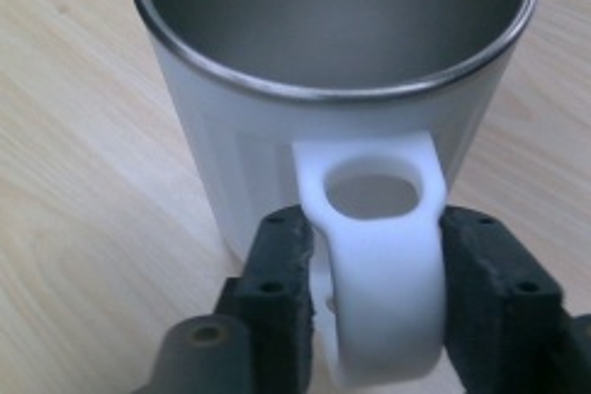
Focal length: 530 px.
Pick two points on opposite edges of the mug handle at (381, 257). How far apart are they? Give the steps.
Physical size: about 4.6 cm
Edge pixels: (365, 140), (398, 381)
Size in the image = sqrt((398 - 365)^2 + (381 - 140)^2) = 243 px
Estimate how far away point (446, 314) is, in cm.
9.1
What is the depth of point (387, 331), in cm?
8.9
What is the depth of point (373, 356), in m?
0.090
